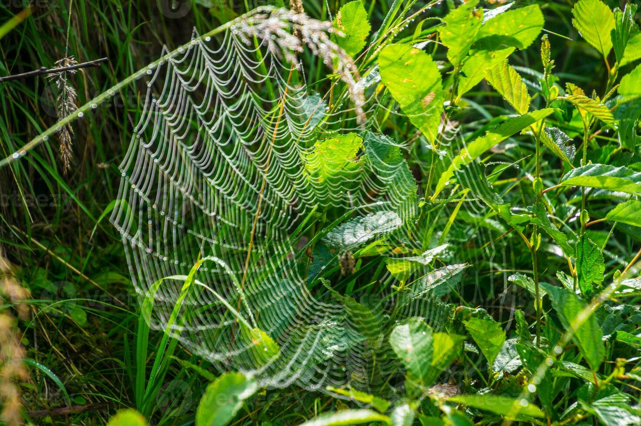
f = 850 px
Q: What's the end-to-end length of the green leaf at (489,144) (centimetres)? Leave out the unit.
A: 10.0
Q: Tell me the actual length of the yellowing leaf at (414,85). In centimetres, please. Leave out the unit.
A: 7.0
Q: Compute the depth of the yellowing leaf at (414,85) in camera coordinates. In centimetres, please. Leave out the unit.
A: 57.9
